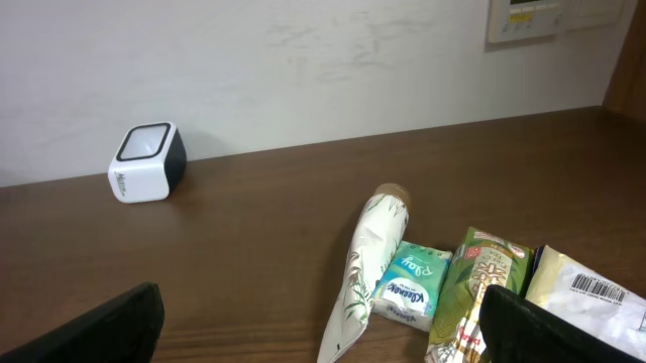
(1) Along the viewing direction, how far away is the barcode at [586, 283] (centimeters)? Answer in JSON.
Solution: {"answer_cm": 21.6}
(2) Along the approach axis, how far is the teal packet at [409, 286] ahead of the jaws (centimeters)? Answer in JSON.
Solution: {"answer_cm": 13.6}
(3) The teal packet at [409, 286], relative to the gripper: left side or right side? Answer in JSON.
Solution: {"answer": "right"}
